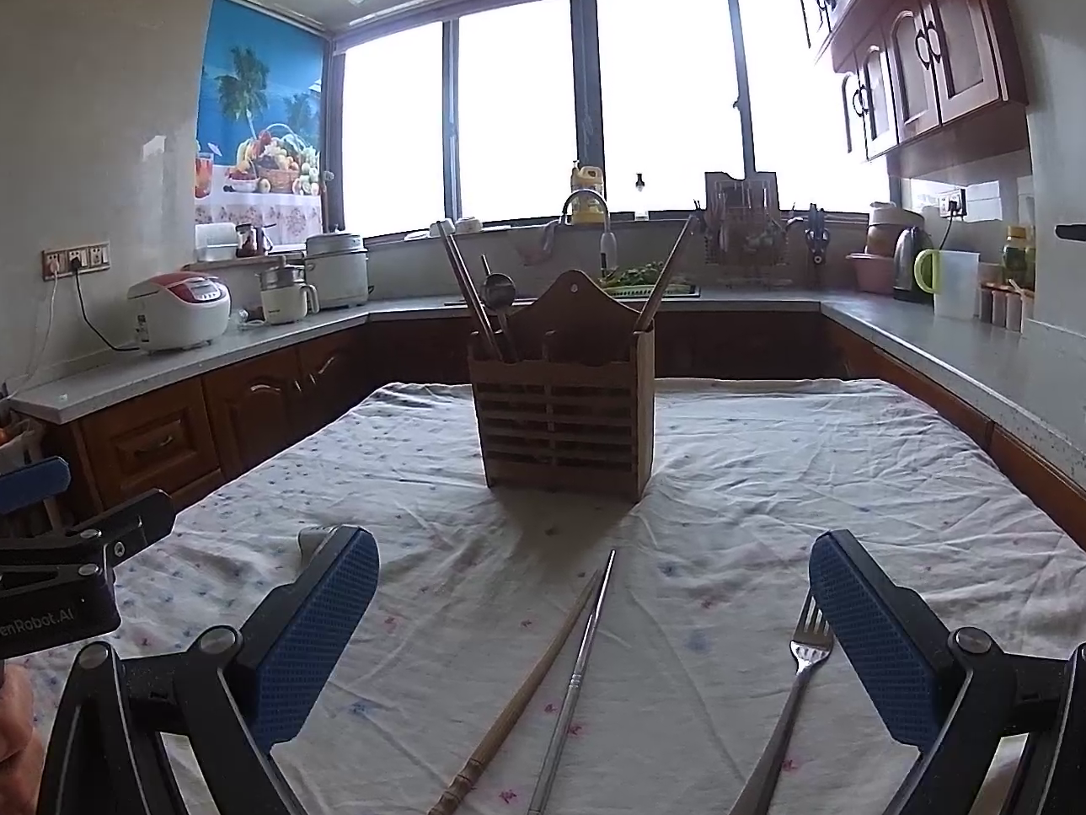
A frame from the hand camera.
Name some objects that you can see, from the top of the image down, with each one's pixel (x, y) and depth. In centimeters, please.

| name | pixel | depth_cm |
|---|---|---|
| yellow bottle | [583, 210] | 191.7 |
| electric kettle | [914, 239] | 126.5 |
| white rice cooker | [336, 263] | 182.6 |
| pink plastic bowl | [874, 273] | 151.7 |
| metal ladle | [498, 291] | 46.7 |
| white rice cooker | [184, 309] | 105.0 |
| wooden utensil holder | [543, 424] | 42.8 |

